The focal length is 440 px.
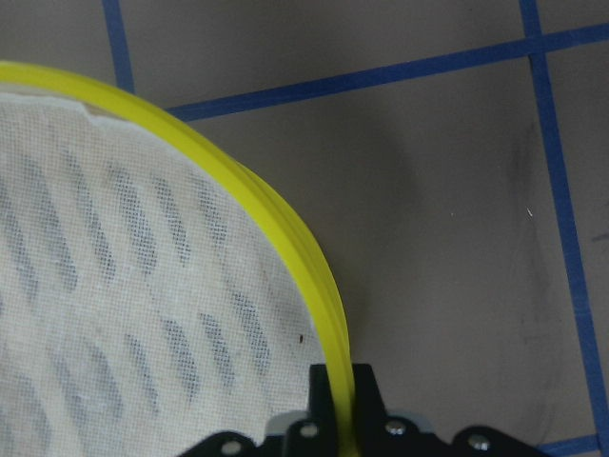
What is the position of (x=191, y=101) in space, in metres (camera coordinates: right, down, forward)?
(-0.070, -0.073, 0.260)

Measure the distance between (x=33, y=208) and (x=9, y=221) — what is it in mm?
12

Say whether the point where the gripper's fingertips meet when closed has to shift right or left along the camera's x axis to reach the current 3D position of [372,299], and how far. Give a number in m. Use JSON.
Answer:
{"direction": "right", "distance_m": 0.026}

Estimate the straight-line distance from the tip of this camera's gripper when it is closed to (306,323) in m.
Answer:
0.03

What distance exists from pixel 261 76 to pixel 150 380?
0.17m

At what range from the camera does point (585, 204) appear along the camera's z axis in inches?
10.19

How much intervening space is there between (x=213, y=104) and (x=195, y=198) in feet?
0.36

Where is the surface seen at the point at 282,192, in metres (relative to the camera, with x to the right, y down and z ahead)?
(-0.017, -0.019, 0.260)

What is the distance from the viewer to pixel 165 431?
0.581 ft

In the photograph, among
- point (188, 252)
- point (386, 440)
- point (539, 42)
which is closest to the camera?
point (386, 440)

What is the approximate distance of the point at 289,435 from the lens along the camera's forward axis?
11.1 centimetres

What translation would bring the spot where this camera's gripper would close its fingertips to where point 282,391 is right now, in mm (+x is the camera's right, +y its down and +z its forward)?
(-22, 5, 13)

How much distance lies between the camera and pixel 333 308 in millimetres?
130

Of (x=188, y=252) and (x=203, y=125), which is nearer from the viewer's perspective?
(x=188, y=252)

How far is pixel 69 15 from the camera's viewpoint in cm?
25.9

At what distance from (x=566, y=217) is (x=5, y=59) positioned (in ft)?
1.14

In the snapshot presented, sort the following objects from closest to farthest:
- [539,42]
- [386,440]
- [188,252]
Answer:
1. [386,440]
2. [188,252]
3. [539,42]

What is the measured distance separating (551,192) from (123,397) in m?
0.25

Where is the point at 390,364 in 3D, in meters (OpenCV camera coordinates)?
(0.048, 0.082, 0.261)

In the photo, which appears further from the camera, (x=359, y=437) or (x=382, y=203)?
(x=382, y=203)

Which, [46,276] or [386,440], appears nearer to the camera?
[386,440]

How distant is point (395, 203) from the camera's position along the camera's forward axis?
26.0 centimetres

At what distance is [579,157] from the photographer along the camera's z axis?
10.17 inches

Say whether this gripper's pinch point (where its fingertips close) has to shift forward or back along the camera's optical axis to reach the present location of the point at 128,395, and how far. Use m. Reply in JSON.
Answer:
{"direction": "forward", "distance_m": 0.019}

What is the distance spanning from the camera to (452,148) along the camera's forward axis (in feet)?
0.85

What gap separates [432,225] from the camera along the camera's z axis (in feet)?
0.85

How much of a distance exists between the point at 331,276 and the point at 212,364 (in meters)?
0.09
